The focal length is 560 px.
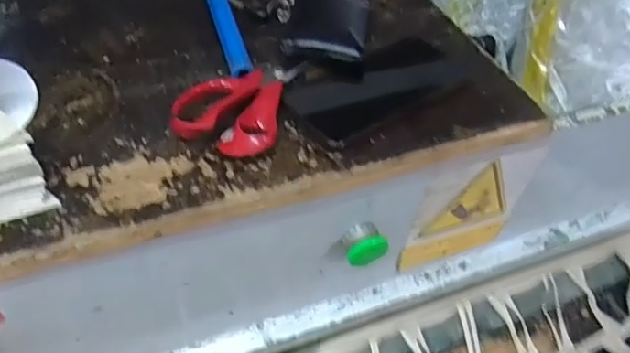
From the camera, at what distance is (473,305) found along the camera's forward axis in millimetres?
670

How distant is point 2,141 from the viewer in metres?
0.342

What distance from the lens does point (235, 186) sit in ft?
1.321

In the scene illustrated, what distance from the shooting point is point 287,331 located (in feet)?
1.845

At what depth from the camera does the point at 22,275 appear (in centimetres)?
35.3

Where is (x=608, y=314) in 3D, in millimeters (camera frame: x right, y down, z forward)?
(368, 173, 708)

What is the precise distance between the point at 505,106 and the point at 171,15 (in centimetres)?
33.3

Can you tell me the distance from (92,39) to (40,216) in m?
0.217

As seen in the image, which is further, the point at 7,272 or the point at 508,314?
the point at 508,314

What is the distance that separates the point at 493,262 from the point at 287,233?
0.237 metres

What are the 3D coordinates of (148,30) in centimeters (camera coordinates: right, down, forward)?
(-16.2, -14.2, 53.4)

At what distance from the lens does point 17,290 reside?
55.6cm

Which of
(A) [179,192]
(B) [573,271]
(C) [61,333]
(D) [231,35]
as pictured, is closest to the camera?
(A) [179,192]

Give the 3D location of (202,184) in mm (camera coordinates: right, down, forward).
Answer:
(-82, 6, 402)

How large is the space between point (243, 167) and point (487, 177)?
0.238 metres

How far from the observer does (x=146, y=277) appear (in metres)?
0.604

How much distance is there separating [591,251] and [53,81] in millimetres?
646

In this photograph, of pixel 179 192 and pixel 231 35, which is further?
pixel 231 35

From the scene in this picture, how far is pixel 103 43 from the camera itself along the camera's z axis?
518 millimetres

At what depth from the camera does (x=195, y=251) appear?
0.625 metres

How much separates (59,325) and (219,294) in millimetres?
168

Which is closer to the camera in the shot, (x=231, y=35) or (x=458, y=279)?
(x=231, y=35)

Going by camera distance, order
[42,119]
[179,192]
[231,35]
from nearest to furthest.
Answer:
[179,192], [42,119], [231,35]
